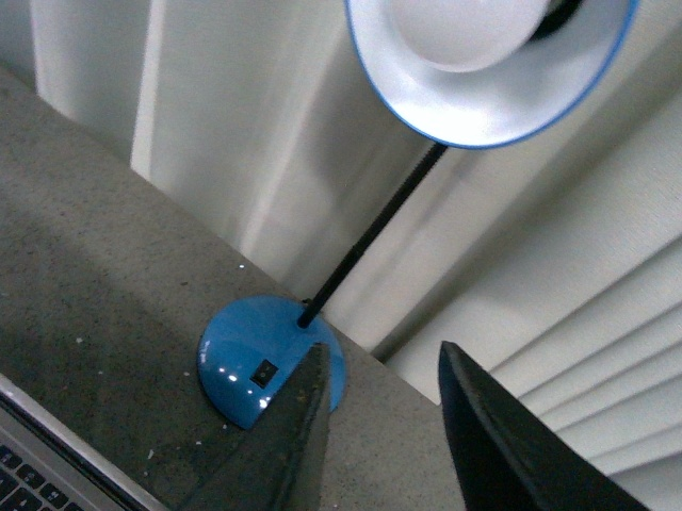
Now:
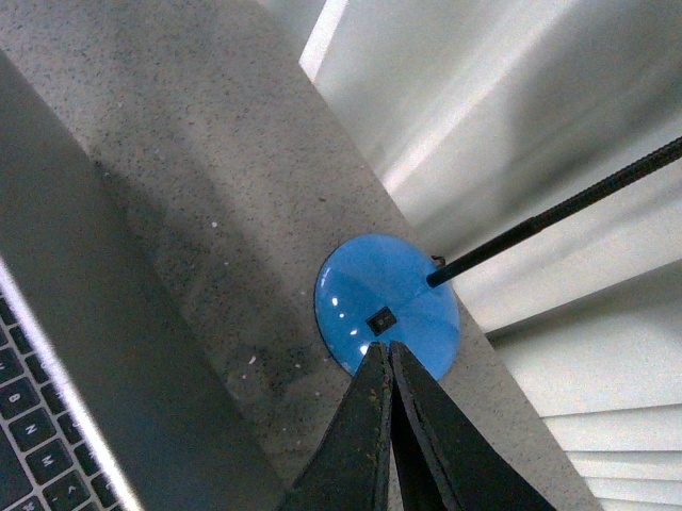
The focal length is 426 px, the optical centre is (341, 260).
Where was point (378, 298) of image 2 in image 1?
[259, 354]
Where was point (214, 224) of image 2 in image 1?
[79, 339]
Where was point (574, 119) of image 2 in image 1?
[367, 158]
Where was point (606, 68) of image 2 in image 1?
[370, 117]
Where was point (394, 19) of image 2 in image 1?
[201, 114]
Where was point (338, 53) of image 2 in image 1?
[162, 152]
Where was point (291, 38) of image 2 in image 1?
[117, 147]
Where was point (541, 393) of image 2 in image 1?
[430, 385]
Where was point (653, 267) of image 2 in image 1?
[457, 254]
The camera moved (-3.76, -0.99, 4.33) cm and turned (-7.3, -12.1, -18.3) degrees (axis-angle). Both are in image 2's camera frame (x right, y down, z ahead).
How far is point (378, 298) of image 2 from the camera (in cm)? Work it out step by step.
Same point in image 1: (259, 354)
Lens distortion: small
Without the rotation = (259, 354) rotated by (7.3, 12.1, 18.3) degrees = (333, 282)
Shift in x = 333 - 378 = -45 px
Pixels from centre = 333 - 341 = -8 px
Depth = (focal length * move right - pixels from centre * move ahead) / shift = (426 * (-3.76) - (-8) * 4.33) / (-45) = (-1601.76 - (-34.64)) / (-45) = -1567.12 / (-45) = 34.8 cm
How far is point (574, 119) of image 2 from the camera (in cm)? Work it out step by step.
Same point in image 1: (367, 158)
Lens distortion: small
Without the rotation = (367, 158) rotated by (7.3, 12.1, 18.3) degrees = (504, 123)
Shift in x = 504 - 574 = -70 px
Pixels from centre = 504 - 341 = 163 px
Depth = (focal length * move right - pixels from centre * move ahead) / shift = (426 * (-3.76) - 163 * 4.33) / (-70) = (-1601.76 - 705.79) / (-70) = -2307.55 / (-70) = 33.0 cm
